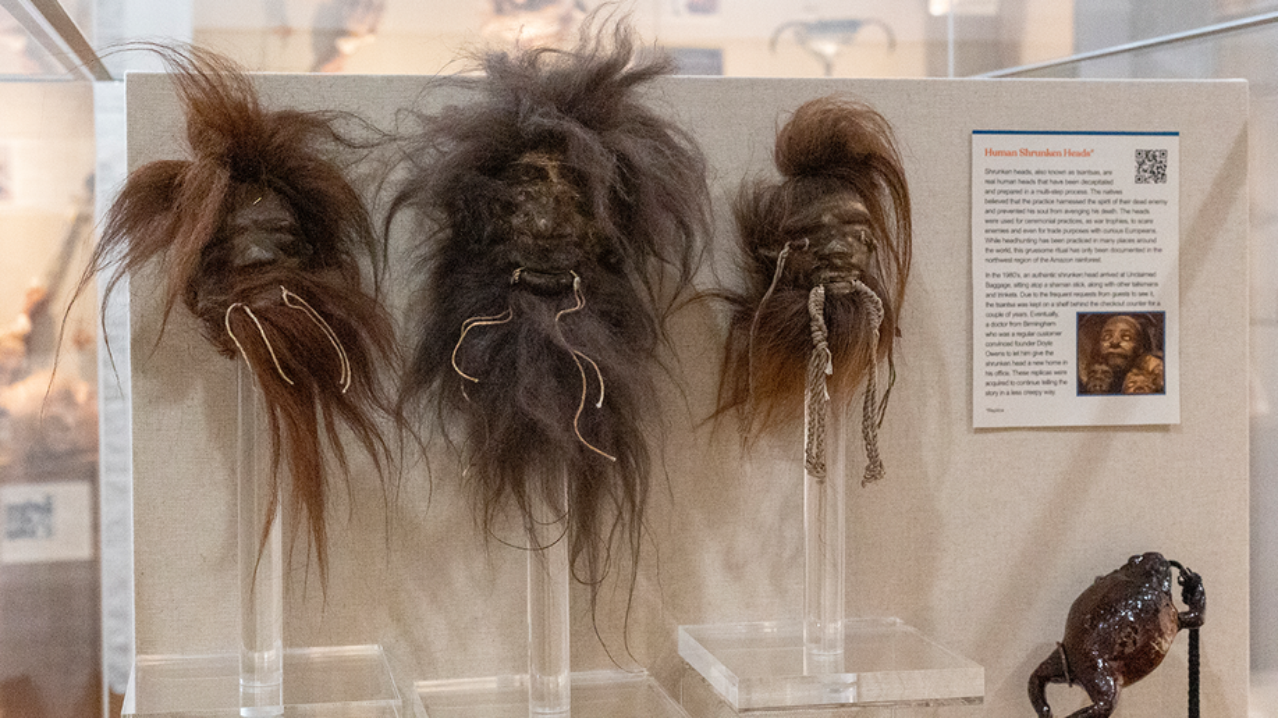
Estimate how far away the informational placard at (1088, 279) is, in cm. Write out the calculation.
Endpoints: (1075, 132), (1075, 426)
Real size ≈ 35.2 cm
Apparent size = 426 - 132 = 294 px
Focal length ≈ 1110 px
Depth = focal length · real size / apparent size = 1110 · 35.2 / 294 = 132.9 cm
